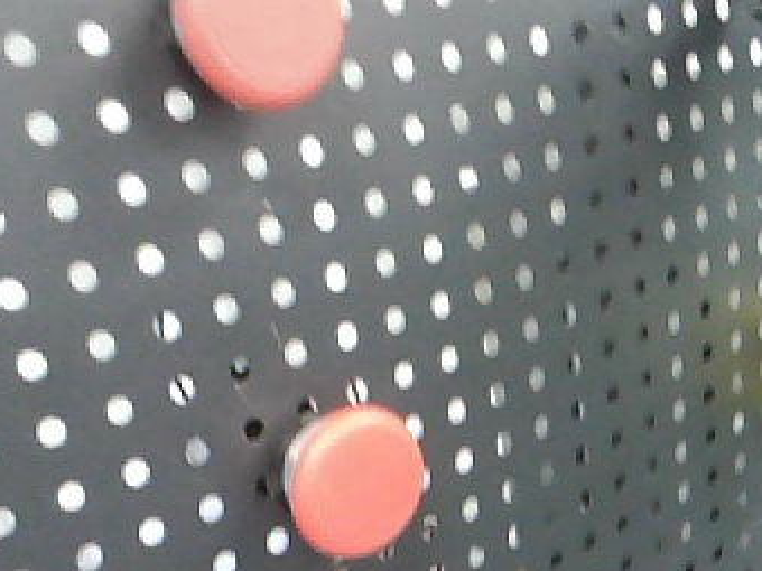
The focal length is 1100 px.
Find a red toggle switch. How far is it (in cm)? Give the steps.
Location: (258, 25)
Edge pixels: (178, 36), (344, 36)
Apparent size = 344 - 178 = 166 px
Physical size: about 3.7 cm
Depth = focal length * physical size / apparent size = 1100 * 3.7 / 166 = 24.5 cm
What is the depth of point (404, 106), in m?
0.30
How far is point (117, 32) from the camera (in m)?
0.25
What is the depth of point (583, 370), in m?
0.36
